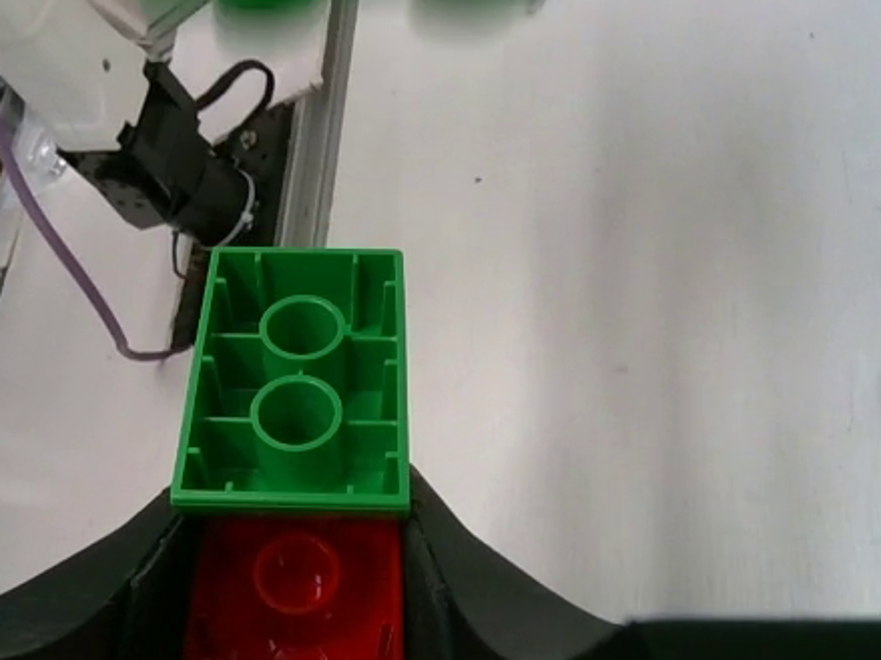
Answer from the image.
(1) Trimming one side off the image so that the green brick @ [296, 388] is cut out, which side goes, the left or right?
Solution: left
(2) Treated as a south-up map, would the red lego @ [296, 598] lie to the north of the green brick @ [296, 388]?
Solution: yes
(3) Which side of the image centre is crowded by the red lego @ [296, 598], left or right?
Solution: left
